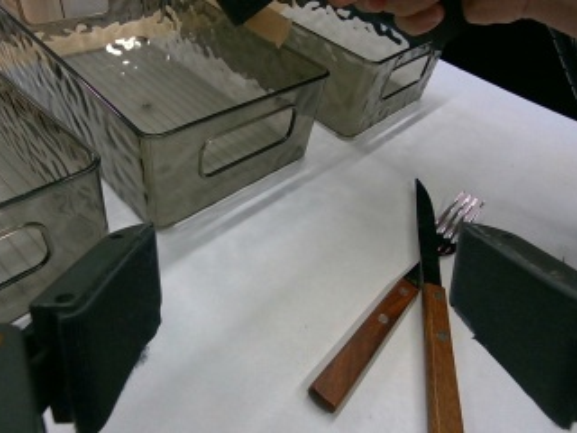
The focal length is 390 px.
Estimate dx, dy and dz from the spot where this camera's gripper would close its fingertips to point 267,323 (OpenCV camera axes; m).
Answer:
(-0.018, 0.054, 0.109)

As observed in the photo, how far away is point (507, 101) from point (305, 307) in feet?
1.363

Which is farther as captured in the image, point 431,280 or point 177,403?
point 431,280

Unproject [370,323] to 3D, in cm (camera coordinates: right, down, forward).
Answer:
(4.6, 6.1, 22.3)

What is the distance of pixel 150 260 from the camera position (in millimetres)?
91

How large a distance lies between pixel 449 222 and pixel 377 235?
2.46 inches

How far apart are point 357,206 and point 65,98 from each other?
220mm

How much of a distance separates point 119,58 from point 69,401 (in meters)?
0.405

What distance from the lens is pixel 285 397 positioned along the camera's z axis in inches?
7.71

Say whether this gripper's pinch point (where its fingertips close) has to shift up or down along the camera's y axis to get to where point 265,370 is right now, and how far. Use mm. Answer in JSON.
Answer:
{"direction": "down", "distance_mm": 73}

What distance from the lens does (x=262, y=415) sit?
0.617 ft

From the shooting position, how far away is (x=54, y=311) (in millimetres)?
61

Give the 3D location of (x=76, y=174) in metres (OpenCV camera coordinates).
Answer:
(-0.095, -0.019, 0.171)

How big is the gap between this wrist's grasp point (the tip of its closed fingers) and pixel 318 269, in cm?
14.5

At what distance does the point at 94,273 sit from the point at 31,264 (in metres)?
0.182

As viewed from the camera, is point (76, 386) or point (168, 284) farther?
point (168, 284)

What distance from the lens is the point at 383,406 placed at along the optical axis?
0.202m

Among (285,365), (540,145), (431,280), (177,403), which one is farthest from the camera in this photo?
(540,145)

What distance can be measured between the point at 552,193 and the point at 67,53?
0.487 metres

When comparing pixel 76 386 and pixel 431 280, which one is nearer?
pixel 76 386

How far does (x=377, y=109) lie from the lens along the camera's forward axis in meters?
0.373

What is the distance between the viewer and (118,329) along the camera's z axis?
7.4 centimetres

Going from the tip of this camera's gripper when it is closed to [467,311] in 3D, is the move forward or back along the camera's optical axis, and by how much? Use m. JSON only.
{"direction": "back", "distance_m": 0.022}

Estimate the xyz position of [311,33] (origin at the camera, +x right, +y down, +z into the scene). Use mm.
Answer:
(19, -156, 334)

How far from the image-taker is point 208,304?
22.4 cm

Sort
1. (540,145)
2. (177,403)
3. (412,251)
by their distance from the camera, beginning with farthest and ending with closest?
(540,145) → (412,251) → (177,403)

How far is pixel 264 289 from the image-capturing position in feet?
0.781
